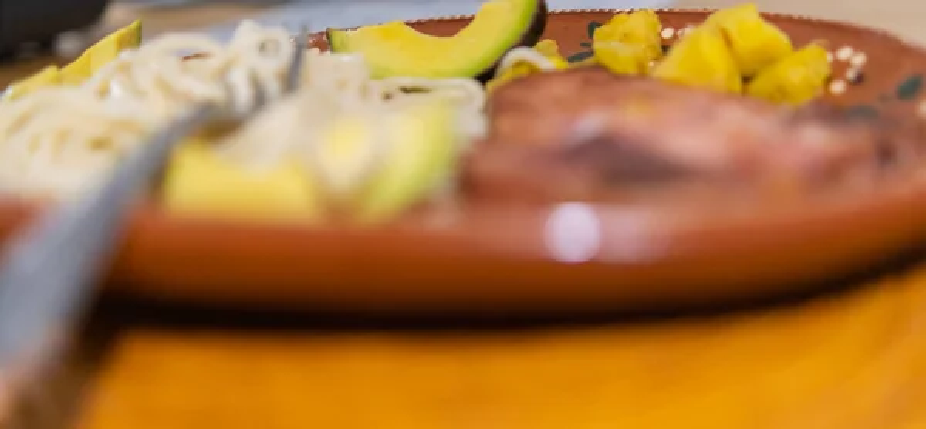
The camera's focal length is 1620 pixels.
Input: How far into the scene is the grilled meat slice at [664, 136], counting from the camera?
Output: 456mm
